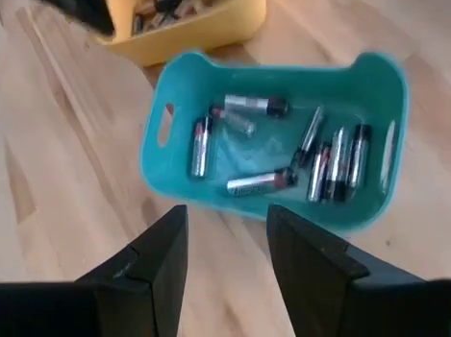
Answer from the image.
Would you say the teal bin at (x=361, y=92) is less than 0.2 m from the gripper's fingertips?
Answer: Yes
Is the black-and-silver battery at (x=272, y=181) sitting left or right of the fingertips?
Answer: Right, as far as I can tell.
Is the fingertip distance to the slim silver-and-dark battery at (x=337, y=165) shorter than 0.2 m?
Answer: Yes
